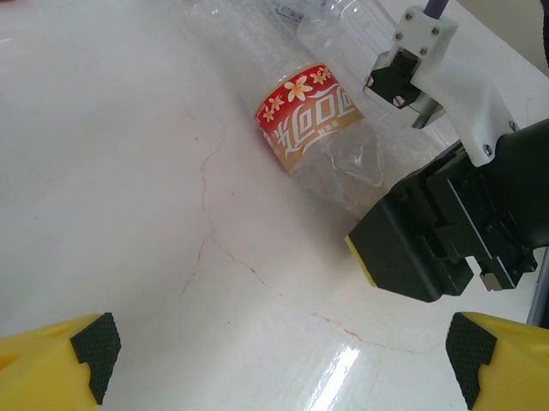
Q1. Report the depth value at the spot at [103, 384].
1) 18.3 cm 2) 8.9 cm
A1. 2

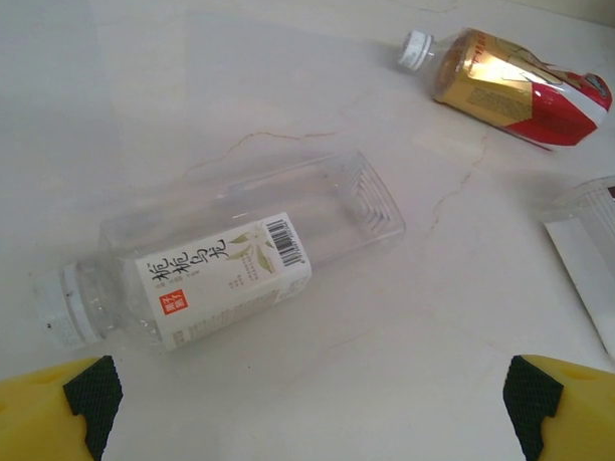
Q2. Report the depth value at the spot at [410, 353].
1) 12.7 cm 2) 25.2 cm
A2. 2

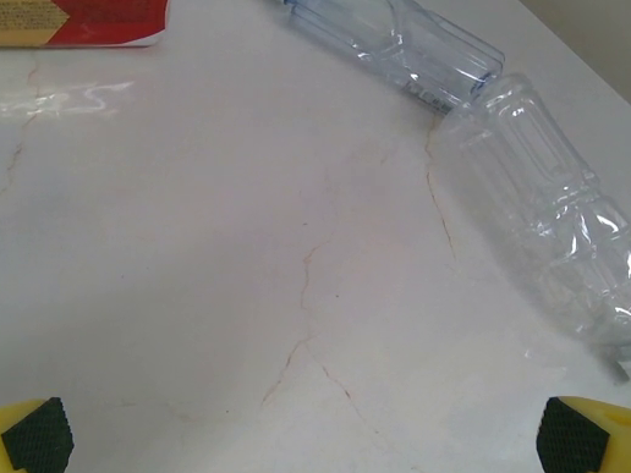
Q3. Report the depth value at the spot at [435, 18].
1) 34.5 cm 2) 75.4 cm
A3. 1

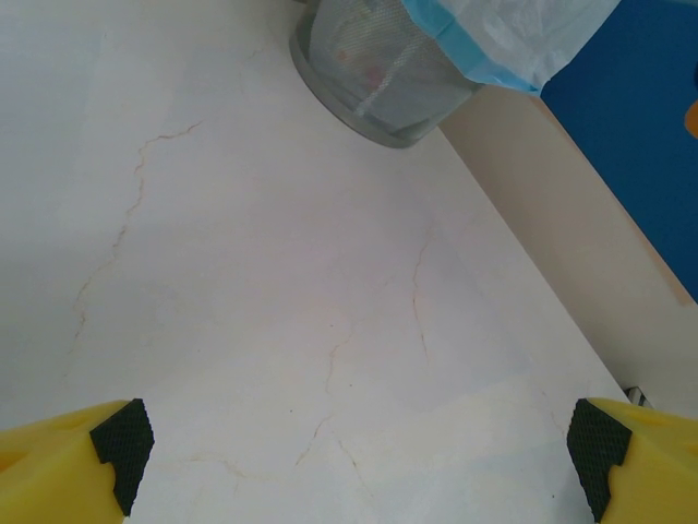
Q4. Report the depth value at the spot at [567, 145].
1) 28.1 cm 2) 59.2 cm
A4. 2

